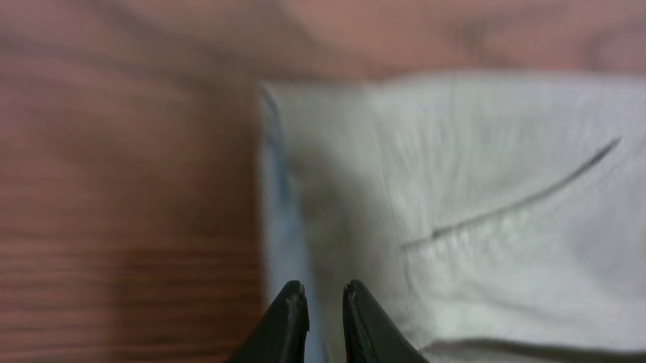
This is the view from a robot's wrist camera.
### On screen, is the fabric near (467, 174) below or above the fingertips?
above

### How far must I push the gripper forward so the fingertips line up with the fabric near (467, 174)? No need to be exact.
7 cm

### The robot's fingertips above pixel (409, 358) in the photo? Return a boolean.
true

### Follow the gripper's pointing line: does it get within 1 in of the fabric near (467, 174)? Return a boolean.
false

